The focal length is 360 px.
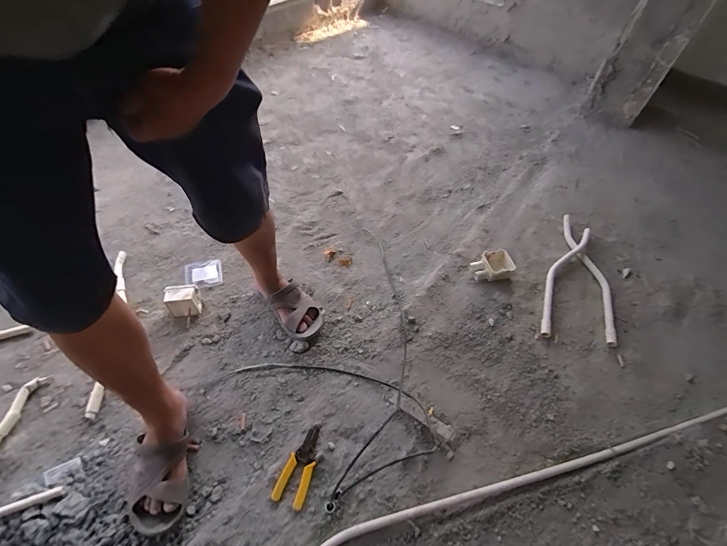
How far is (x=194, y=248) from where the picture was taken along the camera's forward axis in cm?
115.2

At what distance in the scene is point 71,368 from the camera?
0.870m

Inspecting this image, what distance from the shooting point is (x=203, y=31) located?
16.07 inches

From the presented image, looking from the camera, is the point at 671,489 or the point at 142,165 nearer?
the point at 671,489

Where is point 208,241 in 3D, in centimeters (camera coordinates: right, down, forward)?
(-49.6, -9.9, 116.0)

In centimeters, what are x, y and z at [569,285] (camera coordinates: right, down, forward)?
(59.7, 3.7, 104.4)

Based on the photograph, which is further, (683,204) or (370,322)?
(683,204)

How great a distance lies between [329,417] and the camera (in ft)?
2.721

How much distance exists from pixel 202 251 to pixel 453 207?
0.873 m

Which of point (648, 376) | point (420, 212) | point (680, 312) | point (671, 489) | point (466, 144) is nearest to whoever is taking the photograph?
point (671, 489)

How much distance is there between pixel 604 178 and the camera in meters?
1.437

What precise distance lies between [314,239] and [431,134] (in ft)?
2.706

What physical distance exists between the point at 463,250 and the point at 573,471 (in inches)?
25.45

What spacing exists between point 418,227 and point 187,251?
0.760m

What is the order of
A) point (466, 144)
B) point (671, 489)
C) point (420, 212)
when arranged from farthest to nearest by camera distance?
point (466, 144)
point (420, 212)
point (671, 489)

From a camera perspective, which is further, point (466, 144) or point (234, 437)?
point (466, 144)

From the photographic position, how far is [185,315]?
969mm

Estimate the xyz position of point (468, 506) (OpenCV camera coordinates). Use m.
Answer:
(0.212, 0.472, 0.729)

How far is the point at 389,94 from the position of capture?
1.854 m

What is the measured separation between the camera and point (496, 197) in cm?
133.4

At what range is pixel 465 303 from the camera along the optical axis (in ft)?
3.381

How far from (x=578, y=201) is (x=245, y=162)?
1227 millimetres

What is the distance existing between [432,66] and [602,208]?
1229 millimetres
